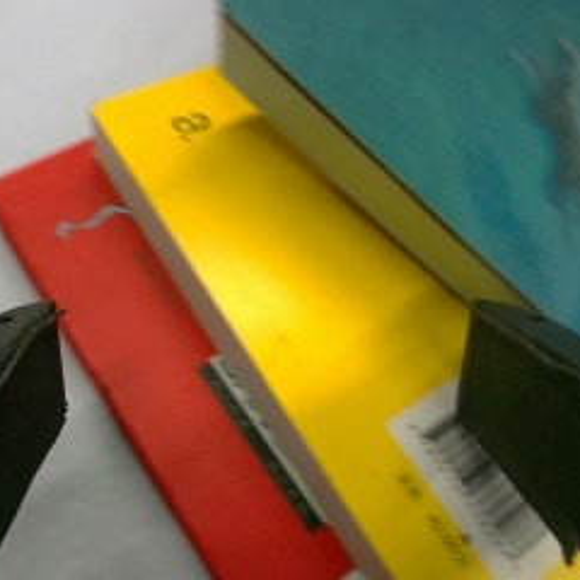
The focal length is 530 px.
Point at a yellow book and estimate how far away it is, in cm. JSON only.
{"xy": [332, 320], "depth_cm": 10.9}
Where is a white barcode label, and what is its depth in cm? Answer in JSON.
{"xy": [506, 532], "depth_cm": 9.4}
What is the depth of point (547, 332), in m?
0.07
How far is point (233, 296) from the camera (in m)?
0.11
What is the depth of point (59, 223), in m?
0.13
